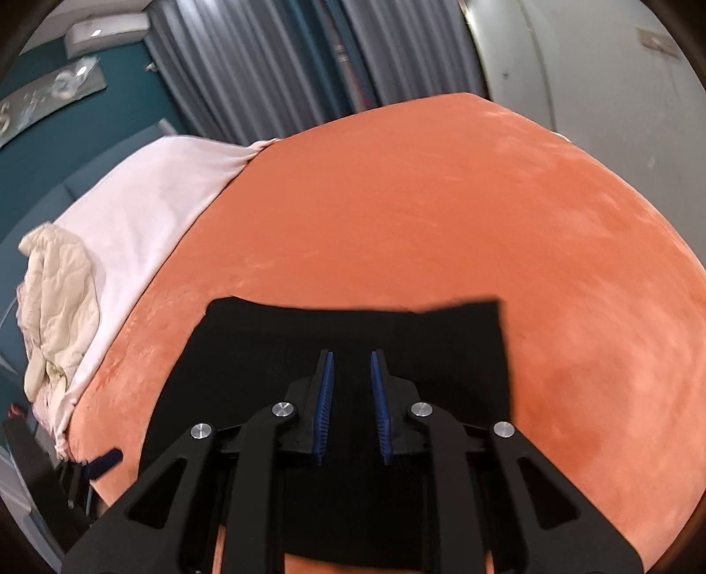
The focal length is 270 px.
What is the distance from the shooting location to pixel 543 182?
0.36m

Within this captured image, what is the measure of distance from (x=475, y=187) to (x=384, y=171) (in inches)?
8.58

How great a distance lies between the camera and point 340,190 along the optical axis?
0.54 metres

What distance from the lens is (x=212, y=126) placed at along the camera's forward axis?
6.210ft

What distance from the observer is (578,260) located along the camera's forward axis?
0.23 meters

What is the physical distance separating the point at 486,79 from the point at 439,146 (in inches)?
64.13

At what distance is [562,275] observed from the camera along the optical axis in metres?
0.23

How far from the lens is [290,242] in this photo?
0.45 m

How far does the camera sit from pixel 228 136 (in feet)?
6.38

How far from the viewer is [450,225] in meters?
0.35

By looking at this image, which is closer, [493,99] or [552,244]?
[552,244]

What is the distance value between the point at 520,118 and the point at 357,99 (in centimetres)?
142.5

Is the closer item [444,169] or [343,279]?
[343,279]

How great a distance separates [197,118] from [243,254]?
2.39 metres

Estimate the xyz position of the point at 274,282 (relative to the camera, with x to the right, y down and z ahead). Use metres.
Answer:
(-0.116, -0.017, 0.384)

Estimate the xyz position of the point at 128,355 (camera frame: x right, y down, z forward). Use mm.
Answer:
(-451, 123, 394)

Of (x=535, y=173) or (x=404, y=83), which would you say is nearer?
(x=535, y=173)

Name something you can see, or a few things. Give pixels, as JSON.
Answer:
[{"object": "pants", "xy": [274, 353]}, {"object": "white wall panel", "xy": [574, 66]}]
